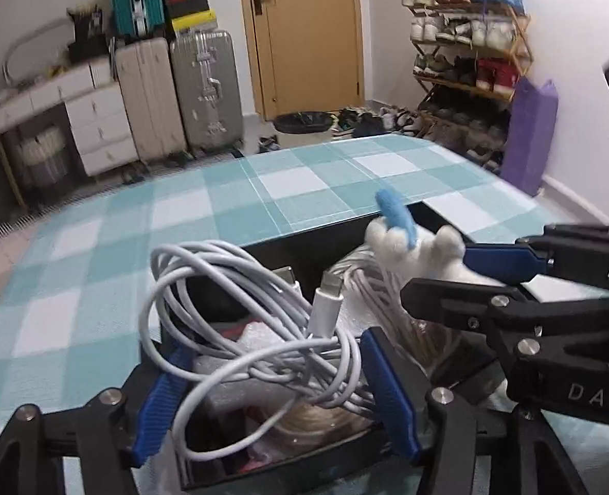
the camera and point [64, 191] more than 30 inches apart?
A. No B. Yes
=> B
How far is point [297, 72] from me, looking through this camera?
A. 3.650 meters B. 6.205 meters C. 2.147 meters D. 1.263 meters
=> C
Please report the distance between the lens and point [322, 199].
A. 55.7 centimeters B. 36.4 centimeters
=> B
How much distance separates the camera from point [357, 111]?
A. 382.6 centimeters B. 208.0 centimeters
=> B
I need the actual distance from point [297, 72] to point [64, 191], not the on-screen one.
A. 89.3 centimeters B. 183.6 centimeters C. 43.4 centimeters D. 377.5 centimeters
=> B
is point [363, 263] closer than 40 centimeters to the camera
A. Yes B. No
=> A
